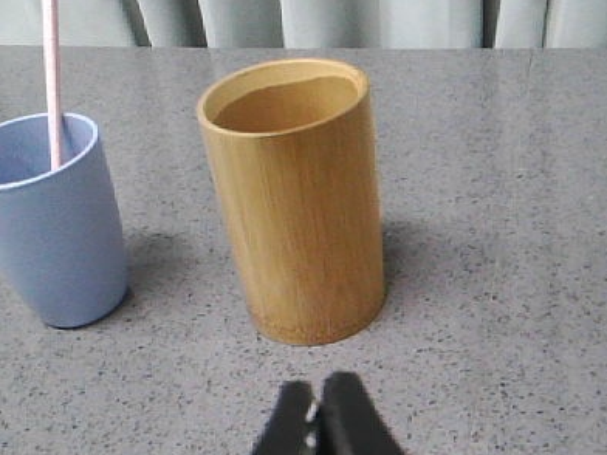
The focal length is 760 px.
<question>Need the farther of the spot at pixel 593,135 and the spot at pixel 411,381 from the camera.</question>
<answer>spot at pixel 593,135</answer>
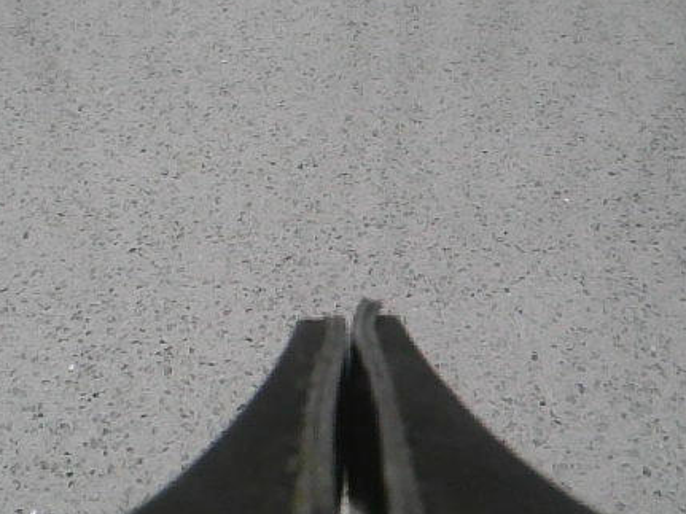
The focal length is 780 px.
<question>Need the farther of the spot at pixel 670,349 and the spot at pixel 530,158 from the camera.</question>
<answer>spot at pixel 530,158</answer>
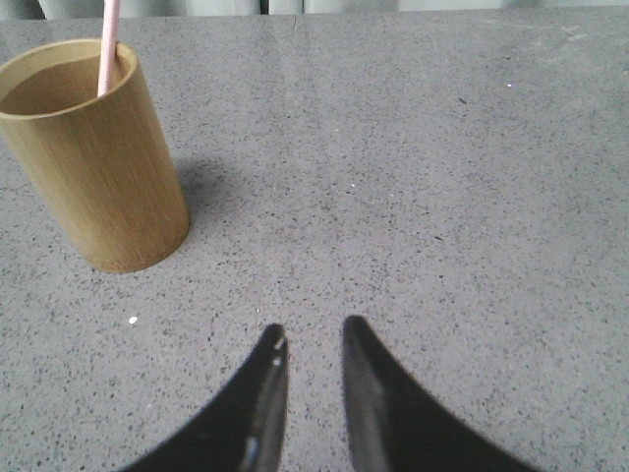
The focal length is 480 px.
<question>Need the farther of the spot at pixel 216,183 and the spot at pixel 445,340 from the camera.</question>
<answer>spot at pixel 216,183</answer>
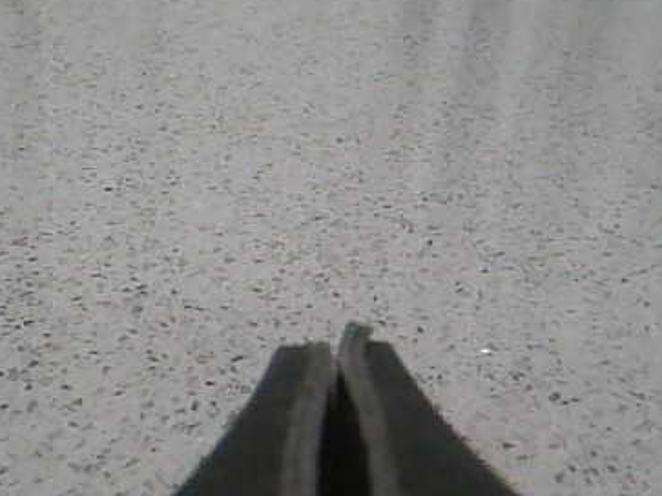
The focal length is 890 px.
<question>Need the farther of the spot at pixel 267,196 and the spot at pixel 243,341 from the camera.</question>
<answer>spot at pixel 267,196</answer>
